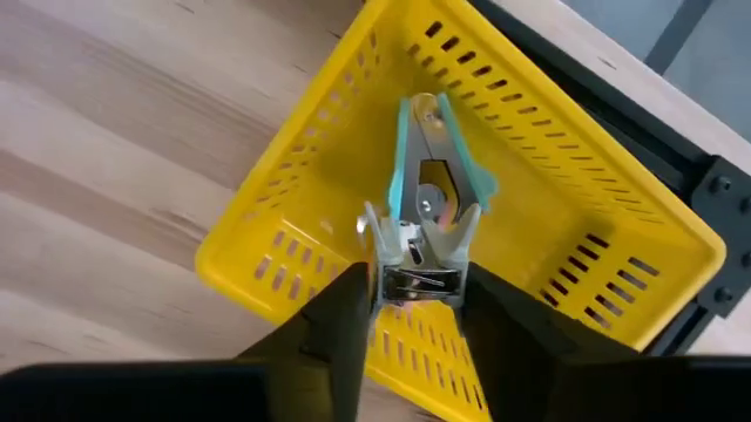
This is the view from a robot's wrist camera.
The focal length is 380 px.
<question>Is the gripper's aim off the yellow basket at [305, 199] by no more than 0.032 meters?</question>
<answer>nope</answer>
<question>Project the fingertip-to-yellow basket at [305, 199] vector onto the approach axis: how long is it?</question>
<answer>0.066 meters</answer>
<question>In your own frame, how far and which ways do you need to move to touch the stapler remover at [413, 272]?</question>
<answer>left by 0.003 meters, then up by 0.009 meters, then back by 0.014 meters</answer>
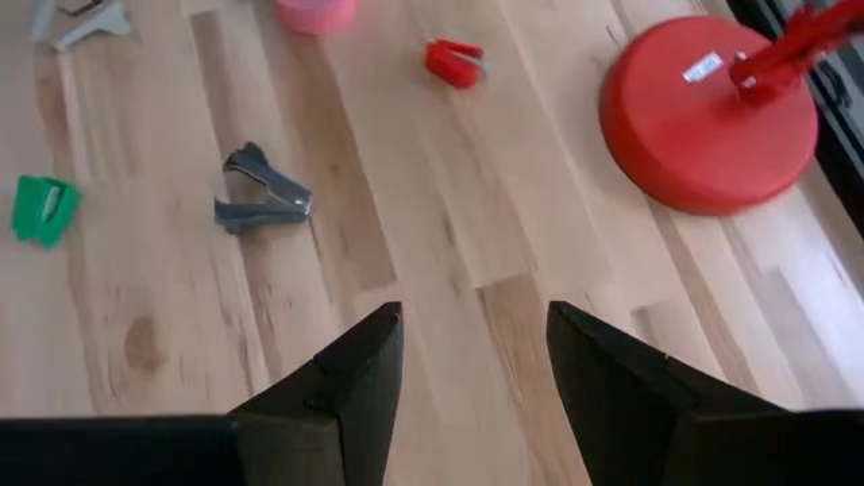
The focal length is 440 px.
<question>Project the fingertip-to-dark staple remover at [289, 200] vector onto the approach axis: how long is it?</question>
<answer>0.165 meters</answer>
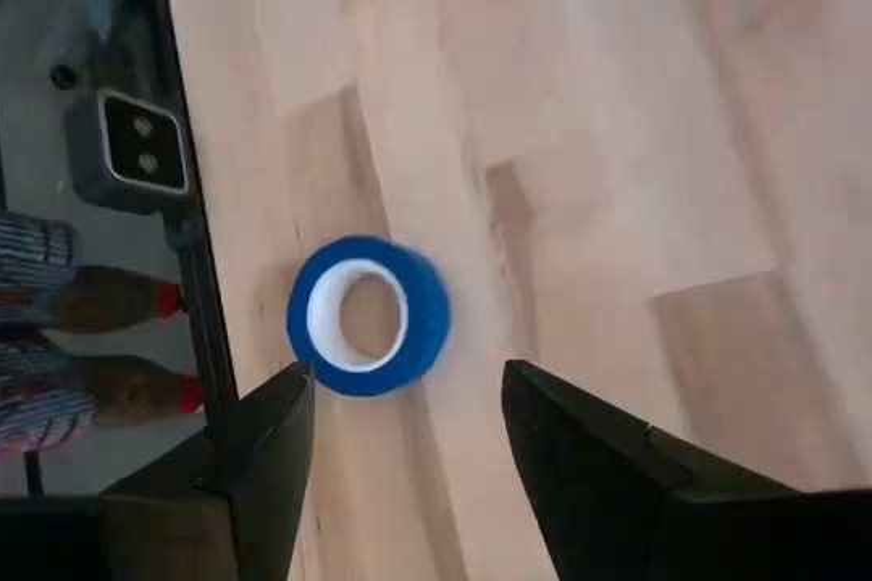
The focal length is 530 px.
<question>Project the fingertip-to-blue tape roll at [368, 317] vector onto the approach axis: how long is it?</question>
<answer>0.115 meters</answer>
